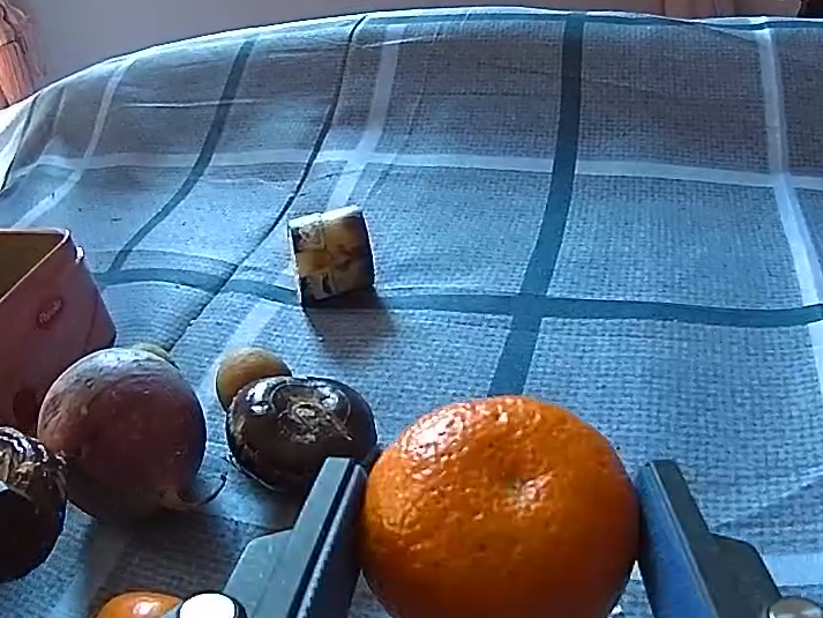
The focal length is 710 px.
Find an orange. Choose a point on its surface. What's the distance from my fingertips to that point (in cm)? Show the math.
Where the fingertips would meet: at (500, 488), depth ≈ 12.9 cm
Orange: at (500, 529), depth ≈ 9.8 cm
Forward = object depth - fingertip depth = 9.8 - 12.9 = -3.1 cm
Right of the fingertips ≈ 0.0 cm
Down from the fingertips ≈ -0.3 cm
Distance = √(forward² + right² + down²) = √((-3.1)² + 0.0² + (-0.3)²) = 3.1 cm
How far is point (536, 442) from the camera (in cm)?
10.9
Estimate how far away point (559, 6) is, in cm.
188.3
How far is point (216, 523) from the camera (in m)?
0.185
